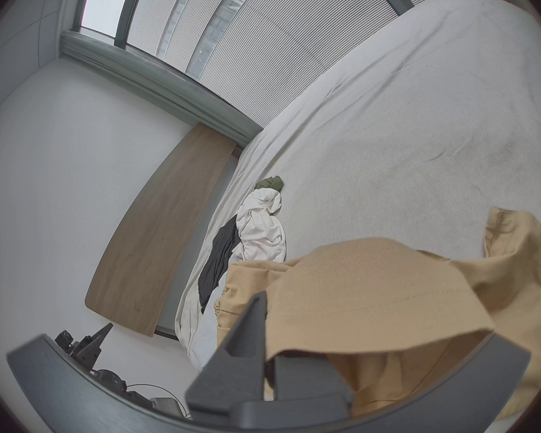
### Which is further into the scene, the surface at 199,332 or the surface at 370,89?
The surface at 199,332.

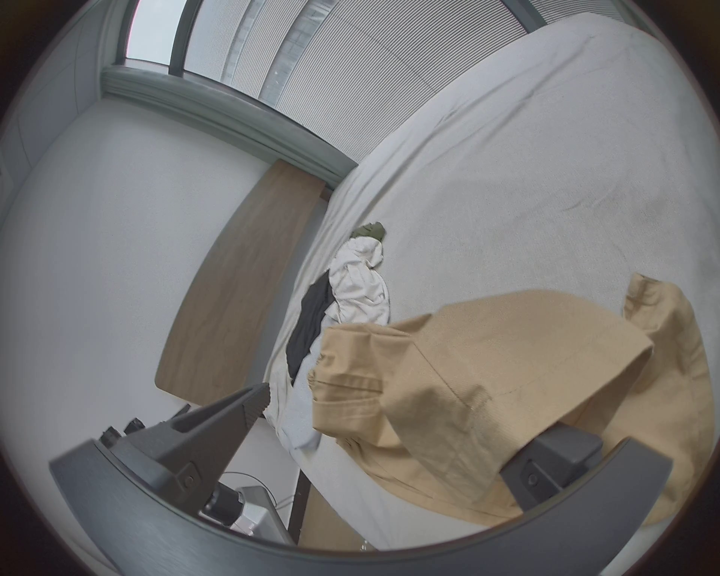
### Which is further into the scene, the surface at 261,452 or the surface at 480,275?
The surface at 261,452.

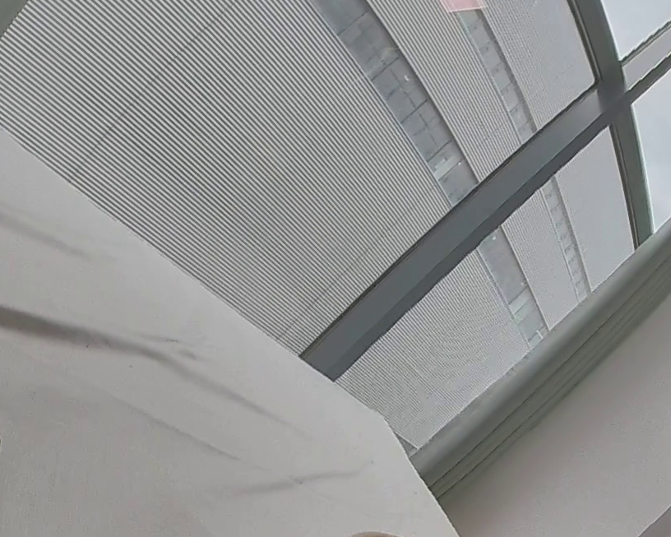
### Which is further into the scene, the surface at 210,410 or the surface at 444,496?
The surface at 444,496.

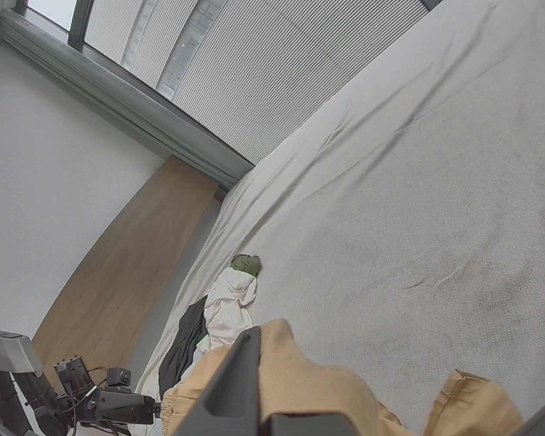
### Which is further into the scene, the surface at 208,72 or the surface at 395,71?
The surface at 208,72.

